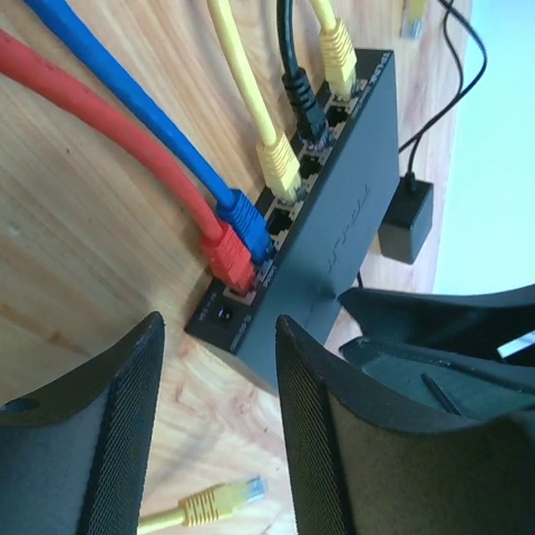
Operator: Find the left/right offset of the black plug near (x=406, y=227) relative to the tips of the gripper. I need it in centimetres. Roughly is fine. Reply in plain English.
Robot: The left/right gap between the gripper fingers and the black plug near (x=406, y=227) measures 15 cm to the right.
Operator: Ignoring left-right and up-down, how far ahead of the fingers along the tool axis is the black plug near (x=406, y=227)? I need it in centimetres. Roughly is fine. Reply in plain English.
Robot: In the gripper's forward direction, the gap from the tips to the black plug near (x=406, y=227) measures 17 cm.
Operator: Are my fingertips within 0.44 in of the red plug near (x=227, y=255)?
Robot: nope
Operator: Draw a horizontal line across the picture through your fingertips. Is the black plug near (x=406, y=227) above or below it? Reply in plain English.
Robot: In the picture, the black plug near (x=406, y=227) is above the fingertips.
